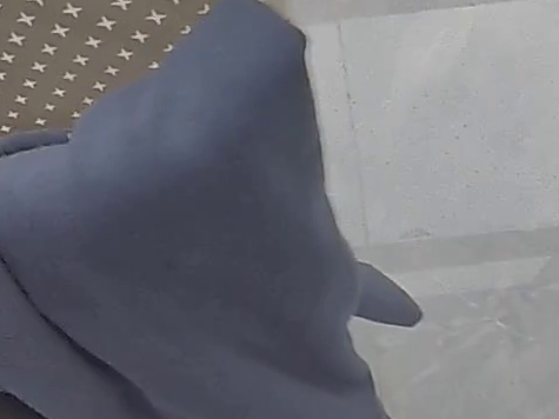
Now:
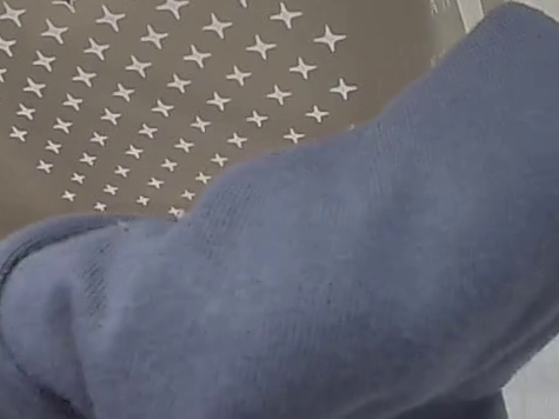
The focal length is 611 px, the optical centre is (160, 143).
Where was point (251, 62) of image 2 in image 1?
out of view
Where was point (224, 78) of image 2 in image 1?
[109, 5]
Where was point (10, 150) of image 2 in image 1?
out of view
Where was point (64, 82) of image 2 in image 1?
out of view
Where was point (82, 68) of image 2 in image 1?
out of view
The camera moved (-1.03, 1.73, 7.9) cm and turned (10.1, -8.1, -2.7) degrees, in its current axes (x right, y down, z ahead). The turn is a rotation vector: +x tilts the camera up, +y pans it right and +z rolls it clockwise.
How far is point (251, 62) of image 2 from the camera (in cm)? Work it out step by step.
Match in image 1: out of view, so can't triangulate
Depth ≈ 35.5 cm
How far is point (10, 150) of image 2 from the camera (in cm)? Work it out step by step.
Match in image 1: out of view, so can't triangulate
Depth ≈ 46.3 cm
